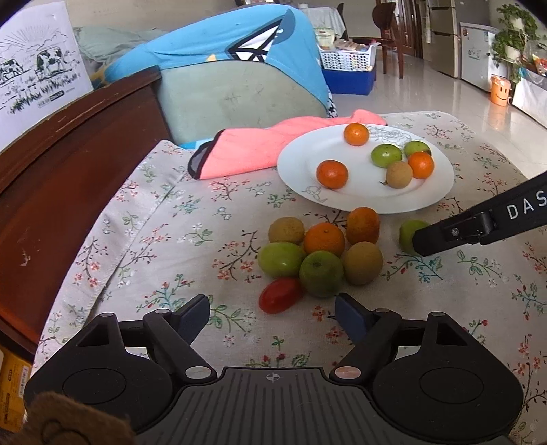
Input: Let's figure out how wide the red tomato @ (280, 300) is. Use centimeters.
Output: About 2 centimeters.
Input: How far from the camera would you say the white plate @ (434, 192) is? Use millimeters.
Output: About 208 millimeters.
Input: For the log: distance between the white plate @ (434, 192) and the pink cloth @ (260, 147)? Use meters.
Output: About 0.22 meters.
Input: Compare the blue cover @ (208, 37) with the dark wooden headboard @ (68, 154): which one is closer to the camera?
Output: The dark wooden headboard.
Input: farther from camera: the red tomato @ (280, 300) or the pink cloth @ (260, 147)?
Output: The pink cloth.
